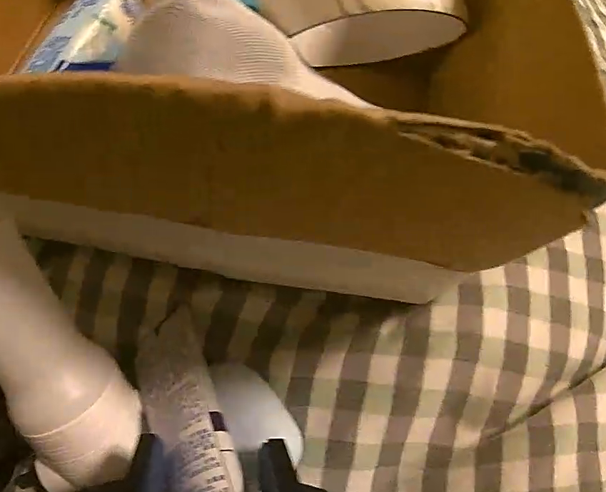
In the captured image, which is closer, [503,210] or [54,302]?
[503,210]

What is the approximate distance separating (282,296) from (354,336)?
0.097 ft

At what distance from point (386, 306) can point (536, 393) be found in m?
0.060

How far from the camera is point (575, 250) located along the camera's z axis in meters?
0.146

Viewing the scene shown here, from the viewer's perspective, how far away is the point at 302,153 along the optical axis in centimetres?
6.9

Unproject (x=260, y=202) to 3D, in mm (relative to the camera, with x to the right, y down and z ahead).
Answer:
(-8, -9, 88)

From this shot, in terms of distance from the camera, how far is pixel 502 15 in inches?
4.58

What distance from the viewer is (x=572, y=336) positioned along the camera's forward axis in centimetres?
13.2

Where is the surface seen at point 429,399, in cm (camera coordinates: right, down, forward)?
(4.1, 4.6, 12.8)

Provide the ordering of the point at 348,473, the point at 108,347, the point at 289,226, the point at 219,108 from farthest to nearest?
the point at 108,347 → the point at 348,473 → the point at 289,226 → the point at 219,108

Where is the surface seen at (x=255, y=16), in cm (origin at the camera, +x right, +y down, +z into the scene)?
(-1.1, -7.2, 12.3)

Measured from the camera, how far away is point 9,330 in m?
0.097

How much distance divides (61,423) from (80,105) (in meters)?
0.085

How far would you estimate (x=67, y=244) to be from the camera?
154 mm

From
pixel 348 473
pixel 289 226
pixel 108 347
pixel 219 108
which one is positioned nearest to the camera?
pixel 219 108

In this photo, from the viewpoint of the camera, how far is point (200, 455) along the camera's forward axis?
10.3 centimetres

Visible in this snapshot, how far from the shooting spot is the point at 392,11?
11.9cm

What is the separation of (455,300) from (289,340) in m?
0.058

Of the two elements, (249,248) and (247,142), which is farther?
(249,248)

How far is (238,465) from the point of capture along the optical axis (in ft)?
0.344

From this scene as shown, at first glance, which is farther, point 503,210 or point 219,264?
point 219,264

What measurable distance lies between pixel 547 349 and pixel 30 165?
0.159 metres
